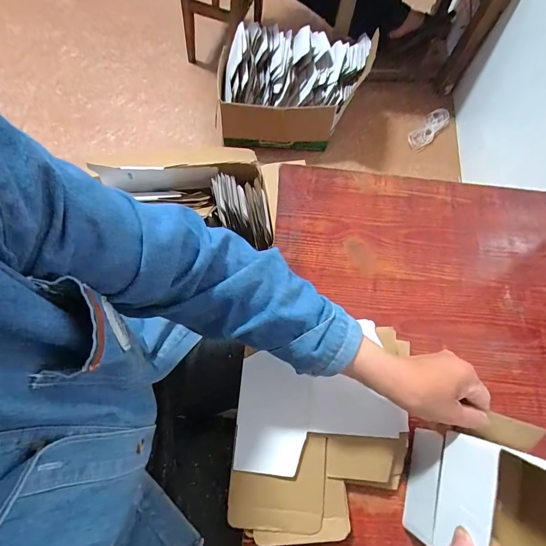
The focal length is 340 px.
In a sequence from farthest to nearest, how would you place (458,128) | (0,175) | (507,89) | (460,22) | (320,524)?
(460,22) → (458,128) → (507,89) → (320,524) → (0,175)

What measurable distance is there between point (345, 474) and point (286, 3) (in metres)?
1.539

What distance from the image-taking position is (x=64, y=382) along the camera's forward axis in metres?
0.243

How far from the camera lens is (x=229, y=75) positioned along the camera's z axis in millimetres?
1123

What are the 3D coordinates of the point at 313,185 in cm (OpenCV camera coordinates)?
(7.0, -15.3, 59.0)

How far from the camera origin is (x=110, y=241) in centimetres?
23.6

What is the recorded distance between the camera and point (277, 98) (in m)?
1.101

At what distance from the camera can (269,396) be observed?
43.7 cm

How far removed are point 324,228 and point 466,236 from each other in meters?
0.248

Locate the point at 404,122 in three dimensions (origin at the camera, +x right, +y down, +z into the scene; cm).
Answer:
(51.0, -58.2, 131.8)

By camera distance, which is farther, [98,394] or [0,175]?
[98,394]

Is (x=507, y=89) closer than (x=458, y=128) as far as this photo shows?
Yes

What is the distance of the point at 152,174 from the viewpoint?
0.691 m

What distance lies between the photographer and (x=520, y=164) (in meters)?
1.146

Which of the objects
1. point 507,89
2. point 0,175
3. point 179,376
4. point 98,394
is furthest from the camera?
point 507,89

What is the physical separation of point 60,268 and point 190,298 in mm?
115

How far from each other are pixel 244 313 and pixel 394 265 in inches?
12.84

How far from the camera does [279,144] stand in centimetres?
121.5

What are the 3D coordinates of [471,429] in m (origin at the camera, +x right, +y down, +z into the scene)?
(0.207, 0.163, 0.355)

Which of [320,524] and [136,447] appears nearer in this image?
[136,447]

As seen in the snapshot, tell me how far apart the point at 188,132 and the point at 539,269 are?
1.145 m

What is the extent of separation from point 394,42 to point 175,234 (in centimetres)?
150.7

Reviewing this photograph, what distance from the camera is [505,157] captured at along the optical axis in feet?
3.877
